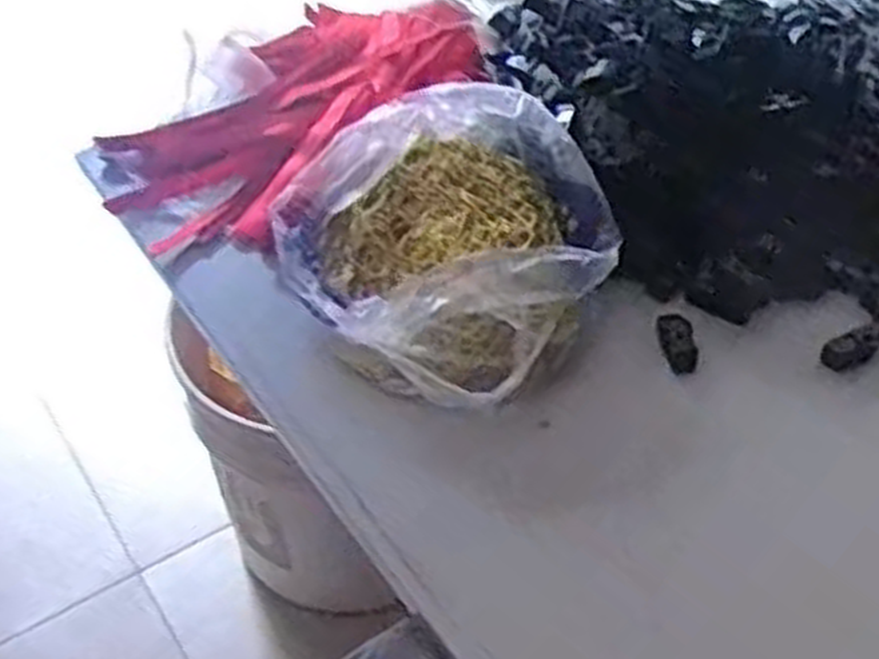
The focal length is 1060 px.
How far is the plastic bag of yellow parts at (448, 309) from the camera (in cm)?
69.8
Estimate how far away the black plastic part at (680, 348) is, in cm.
70.0
